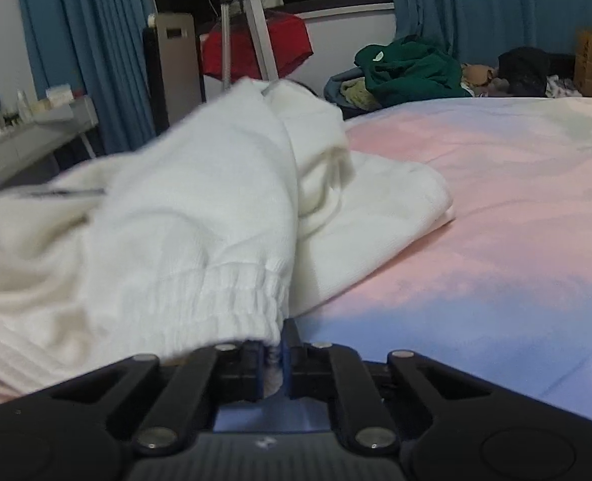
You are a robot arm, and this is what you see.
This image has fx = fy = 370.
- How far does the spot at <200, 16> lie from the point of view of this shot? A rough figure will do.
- about 195cm
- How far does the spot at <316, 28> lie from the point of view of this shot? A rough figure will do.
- about 156cm
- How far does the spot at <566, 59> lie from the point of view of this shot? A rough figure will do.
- about 129cm
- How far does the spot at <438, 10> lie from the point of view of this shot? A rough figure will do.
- about 137cm
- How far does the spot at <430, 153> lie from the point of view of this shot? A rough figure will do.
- about 42cm
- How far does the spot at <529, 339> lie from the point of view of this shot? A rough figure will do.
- about 18cm
